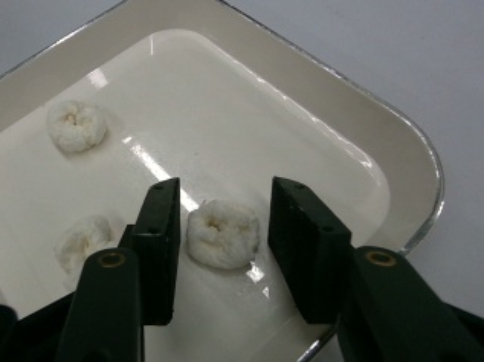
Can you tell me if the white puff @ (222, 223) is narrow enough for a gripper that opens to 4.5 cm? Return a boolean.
True
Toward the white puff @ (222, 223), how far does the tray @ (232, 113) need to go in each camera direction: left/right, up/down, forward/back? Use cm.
Left 0.7 cm, down 4.1 cm, back 3.0 cm
